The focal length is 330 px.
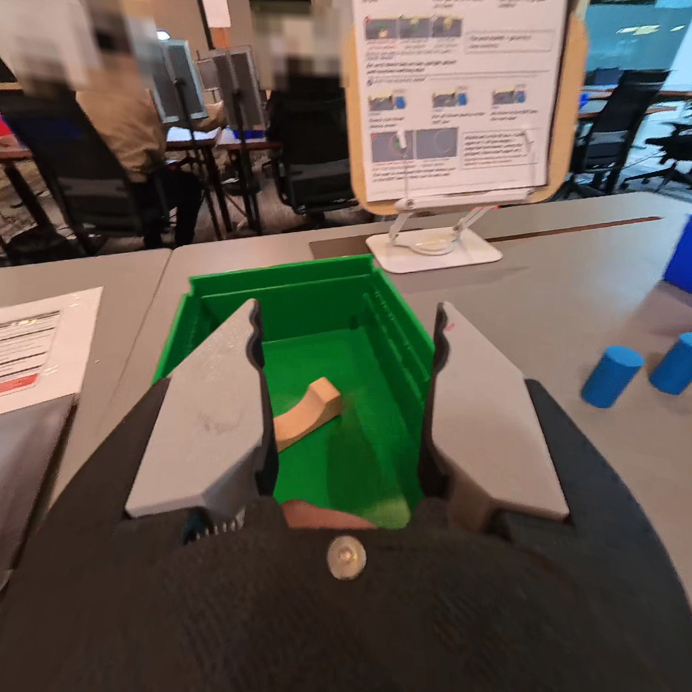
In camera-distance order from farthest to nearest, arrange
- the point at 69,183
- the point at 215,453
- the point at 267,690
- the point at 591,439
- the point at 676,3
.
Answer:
the point at 676,3 → the point at 69,183 → the point at 591,439 → the point at 215,453 → the point at 267,690

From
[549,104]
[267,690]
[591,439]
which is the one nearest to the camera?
[267,690]

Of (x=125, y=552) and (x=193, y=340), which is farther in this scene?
(x=193, y=340)

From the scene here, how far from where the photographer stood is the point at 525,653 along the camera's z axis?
43 millimetres

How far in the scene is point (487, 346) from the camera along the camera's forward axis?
4.03 inches

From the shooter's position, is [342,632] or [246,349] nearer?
[342,632]

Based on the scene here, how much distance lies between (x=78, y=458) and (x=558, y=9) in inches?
29.88

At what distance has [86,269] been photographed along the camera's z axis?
1.966ft

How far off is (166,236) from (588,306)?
2599mm

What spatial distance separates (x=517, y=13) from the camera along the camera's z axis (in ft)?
1.284

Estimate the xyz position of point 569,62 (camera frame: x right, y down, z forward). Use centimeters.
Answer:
(31.0, -39.3, 42.5)

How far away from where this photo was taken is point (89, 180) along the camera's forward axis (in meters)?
1.613

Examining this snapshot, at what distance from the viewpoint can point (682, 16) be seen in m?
4.236

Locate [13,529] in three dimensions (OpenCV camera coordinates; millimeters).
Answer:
(-249, 137, 256)

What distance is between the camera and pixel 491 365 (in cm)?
9.5

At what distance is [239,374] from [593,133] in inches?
134.26

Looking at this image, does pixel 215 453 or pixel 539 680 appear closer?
pixel 539 680

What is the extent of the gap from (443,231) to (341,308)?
38.8 cm

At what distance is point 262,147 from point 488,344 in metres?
2.266

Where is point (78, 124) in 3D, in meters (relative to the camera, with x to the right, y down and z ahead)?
(-1.180, -0.986, 1.407)

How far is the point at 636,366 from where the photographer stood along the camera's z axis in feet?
0.956

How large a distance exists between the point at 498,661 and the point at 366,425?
28.4 centimetres

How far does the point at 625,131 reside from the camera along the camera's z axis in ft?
8.128
